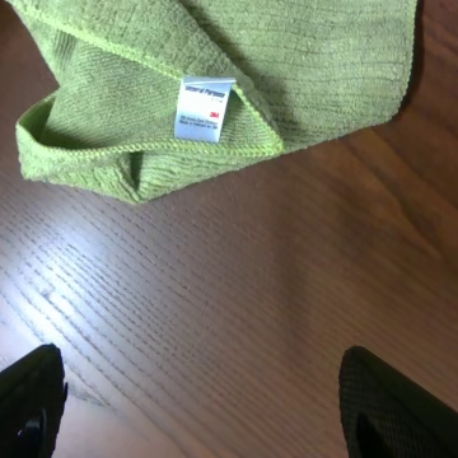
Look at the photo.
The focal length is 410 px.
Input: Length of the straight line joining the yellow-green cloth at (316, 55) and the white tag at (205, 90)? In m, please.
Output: About 0.067 m, straight-line.
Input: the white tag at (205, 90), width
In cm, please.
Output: Around 2.1 cm, I'd say.
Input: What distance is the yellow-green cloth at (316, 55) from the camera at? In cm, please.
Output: Around 20.8 cm.
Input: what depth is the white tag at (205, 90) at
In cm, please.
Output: Roughly 18.3 cm from the viewpoint.
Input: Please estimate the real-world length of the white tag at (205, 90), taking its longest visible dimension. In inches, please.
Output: It measures roughly 1.2 in.
